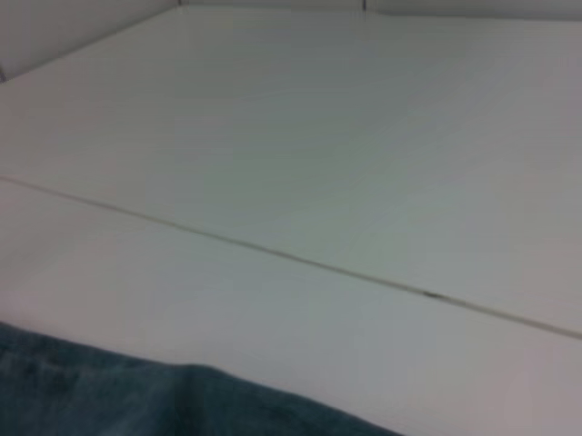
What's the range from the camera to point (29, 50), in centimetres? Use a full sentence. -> From where the picture was taken, point (29, 50) is about 80.3 cm away.
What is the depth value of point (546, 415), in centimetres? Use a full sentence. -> The distance between the lens and point (546, 415) is 26.5 cm.
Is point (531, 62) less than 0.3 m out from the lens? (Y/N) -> N.
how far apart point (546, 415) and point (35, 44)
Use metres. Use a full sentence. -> The distance of point (546, 415) from point (35, 44) is about 0.816 m.
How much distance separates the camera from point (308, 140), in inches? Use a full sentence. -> In this image, the depth of point (308, 140) is roughly 21.4 in.
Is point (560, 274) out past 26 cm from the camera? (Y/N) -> Y.
